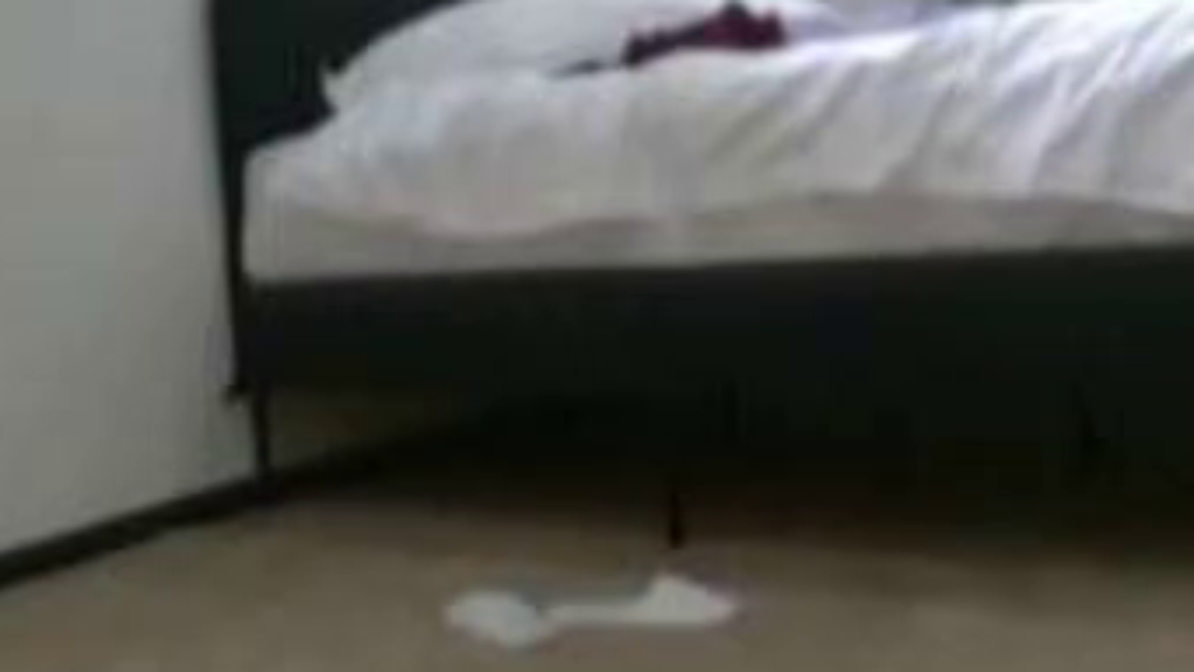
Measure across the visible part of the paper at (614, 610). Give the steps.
Real span ≈ 38.3 cm
Edge pixels: (454, 625), (733, 600)
Span in the image = √((733 - 454)² + (625 - 600)²) = 280 px
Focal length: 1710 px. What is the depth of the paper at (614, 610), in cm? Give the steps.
Distance from the camera = focal length × real span / span in the image = 1710 × 38.3 / 280 = 233.9 cm
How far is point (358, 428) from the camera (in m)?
3.446
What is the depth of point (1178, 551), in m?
2.279
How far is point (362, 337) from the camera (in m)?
3.066
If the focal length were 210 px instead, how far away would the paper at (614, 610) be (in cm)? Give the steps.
Distance from the camera = focal length × real span / span in the image = 210 × 38.3 / 280 = 28.7 cm
